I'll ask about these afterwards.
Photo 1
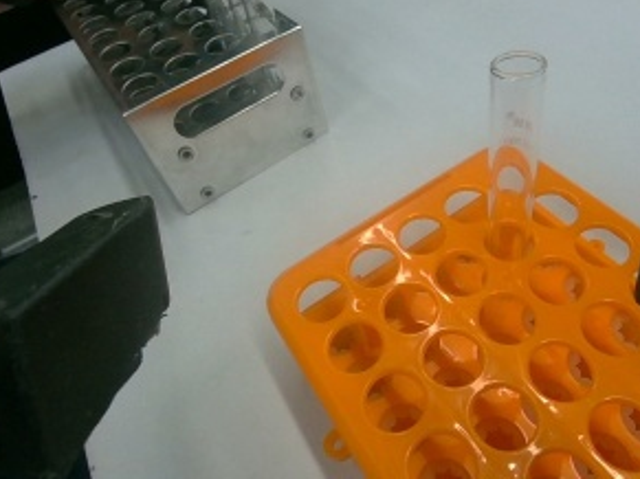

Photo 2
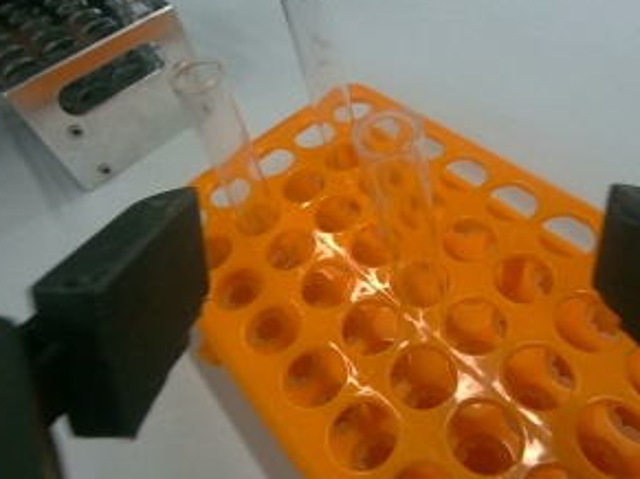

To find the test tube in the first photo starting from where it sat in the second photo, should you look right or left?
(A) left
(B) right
(B)
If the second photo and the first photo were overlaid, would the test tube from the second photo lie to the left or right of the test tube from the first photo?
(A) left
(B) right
(A)
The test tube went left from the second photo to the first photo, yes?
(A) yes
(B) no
(B)
